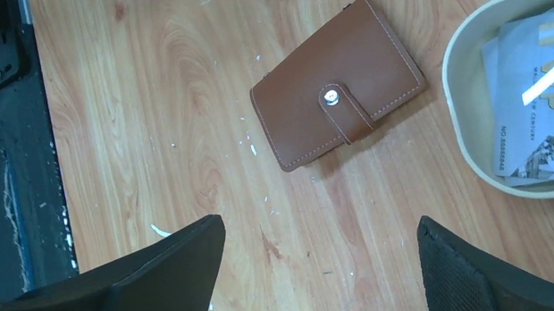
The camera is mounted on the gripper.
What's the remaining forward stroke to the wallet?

roughly 12.2 cm

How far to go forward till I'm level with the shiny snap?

roughly 11.1 cm

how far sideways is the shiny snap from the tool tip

0.5 cm right

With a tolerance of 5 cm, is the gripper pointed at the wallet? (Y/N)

Y

